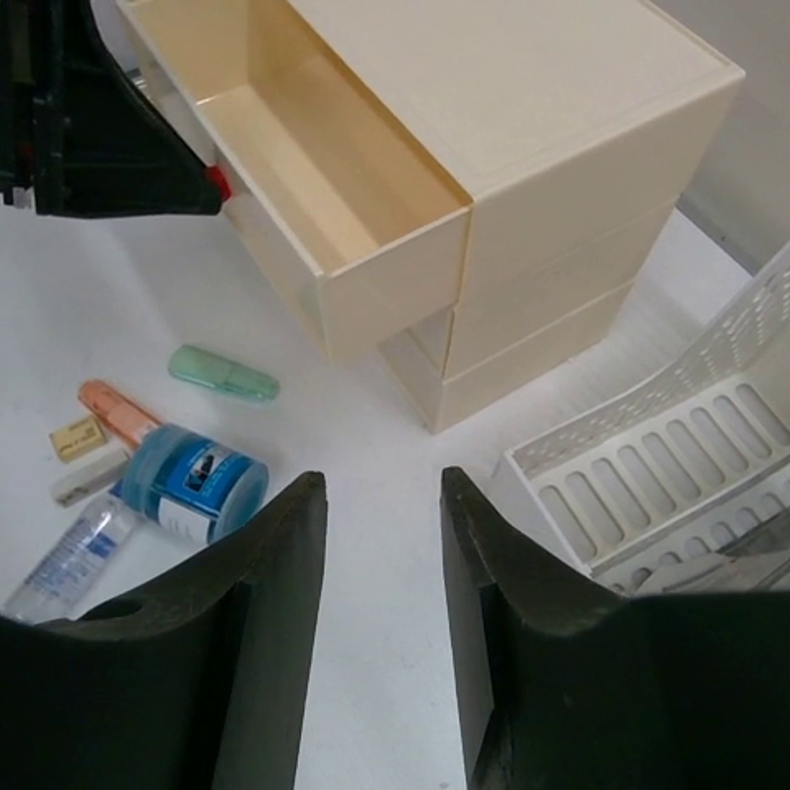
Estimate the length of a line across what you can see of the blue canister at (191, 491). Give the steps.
Real span: about 6.0 cm
Endpoints: (174, 530), (214, 442)
Apparent span = sqrt((214 - 174)^2 + (530 - 442)^2) = 97 px
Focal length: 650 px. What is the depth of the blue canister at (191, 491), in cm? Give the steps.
Distance = focal length * real span / apparent span = 650 * 6.0 / 97 = 40.2 cm
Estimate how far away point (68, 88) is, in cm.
26.2
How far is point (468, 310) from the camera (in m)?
0.36
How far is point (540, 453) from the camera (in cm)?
42.8
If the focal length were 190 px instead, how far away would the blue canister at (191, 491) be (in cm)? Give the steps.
Distance = focal length * real span / apparent span = 190 * 6.0 / 97 = 11.8 cm
